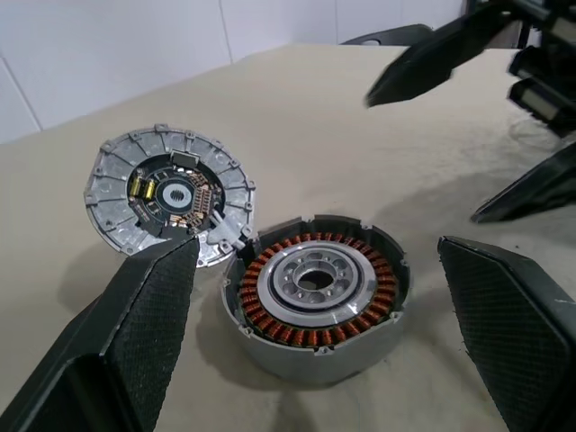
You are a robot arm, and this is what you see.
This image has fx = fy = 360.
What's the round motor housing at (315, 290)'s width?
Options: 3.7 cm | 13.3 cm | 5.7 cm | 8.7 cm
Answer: 8.7 cm
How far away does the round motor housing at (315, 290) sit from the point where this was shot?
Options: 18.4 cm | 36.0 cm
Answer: 18.4 cm
